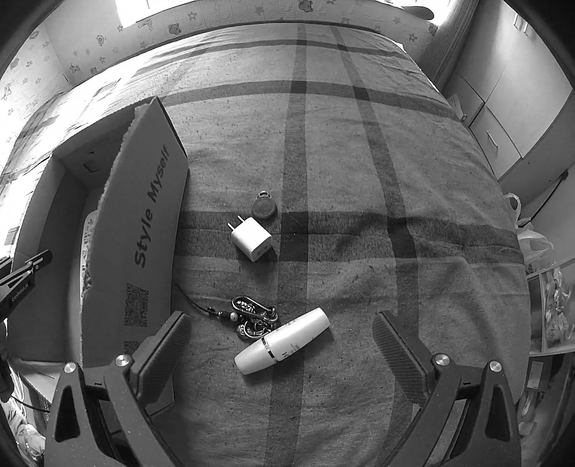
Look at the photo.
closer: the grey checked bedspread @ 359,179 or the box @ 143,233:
The box.
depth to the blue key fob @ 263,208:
22.9 centimeters.
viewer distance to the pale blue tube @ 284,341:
16.8 centimeters.
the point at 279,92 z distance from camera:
31.3 centimeters.
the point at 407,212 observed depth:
22.1 centimeters.
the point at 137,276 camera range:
14.9 centimeters.
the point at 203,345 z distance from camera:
18.3 centimeters.
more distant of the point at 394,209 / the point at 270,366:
The point at 394,209.
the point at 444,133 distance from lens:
27.3 centimeters.
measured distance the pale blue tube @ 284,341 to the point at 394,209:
17.9 centimeters.
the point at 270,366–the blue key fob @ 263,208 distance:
15.5 centimeters.
